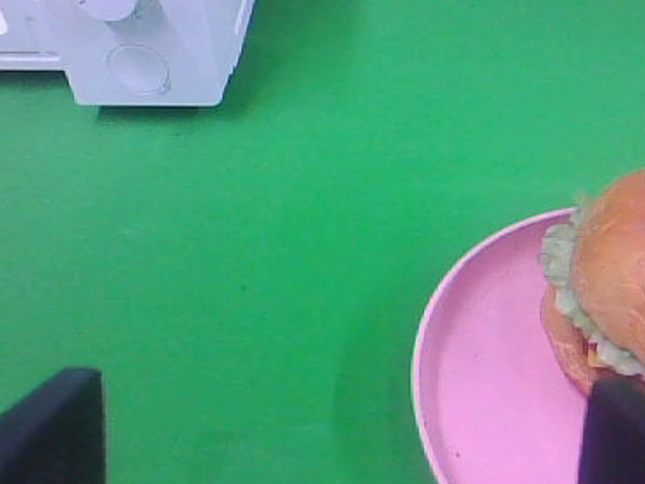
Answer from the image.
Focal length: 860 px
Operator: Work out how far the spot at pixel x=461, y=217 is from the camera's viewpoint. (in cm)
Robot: approximately 47.3 centimeters
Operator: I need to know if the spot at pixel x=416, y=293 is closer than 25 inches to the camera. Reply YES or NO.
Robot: YES
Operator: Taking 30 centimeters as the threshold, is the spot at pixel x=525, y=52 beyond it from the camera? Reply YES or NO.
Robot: YES
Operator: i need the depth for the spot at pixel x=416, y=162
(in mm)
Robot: approximately 503 millimeters
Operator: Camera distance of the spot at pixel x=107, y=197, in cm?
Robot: approximately 50.3 centimeters
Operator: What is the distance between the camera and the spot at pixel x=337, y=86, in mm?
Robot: approximately 551 millimeters
